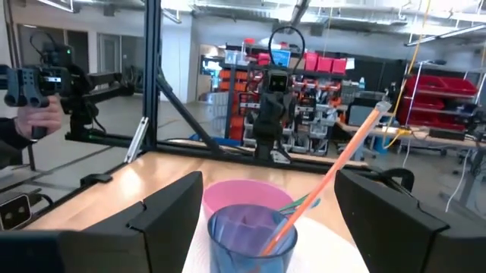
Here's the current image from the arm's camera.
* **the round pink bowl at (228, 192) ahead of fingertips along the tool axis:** 11 in
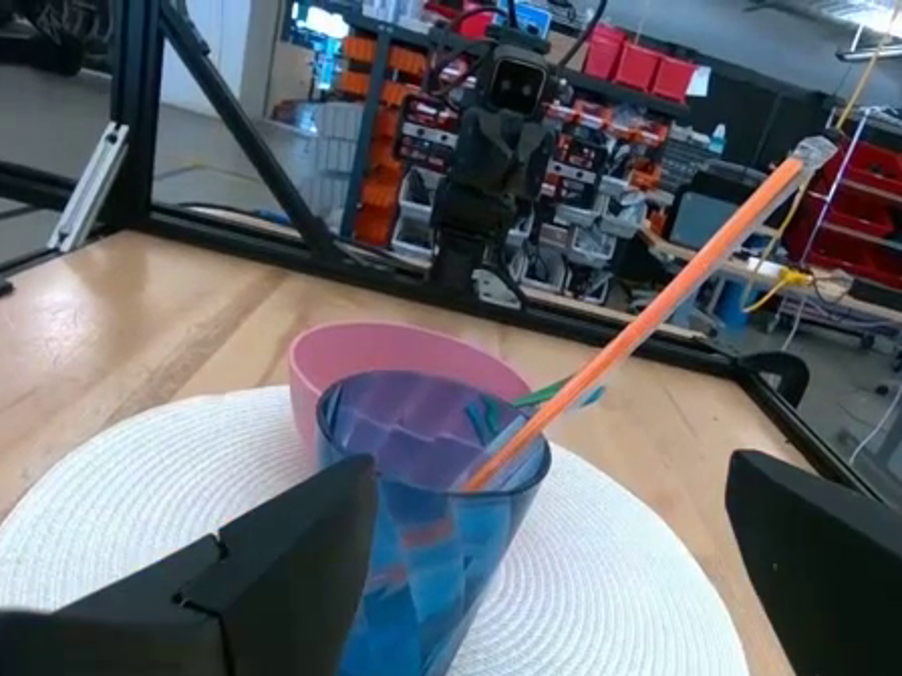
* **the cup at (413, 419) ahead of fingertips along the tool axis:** 6 in
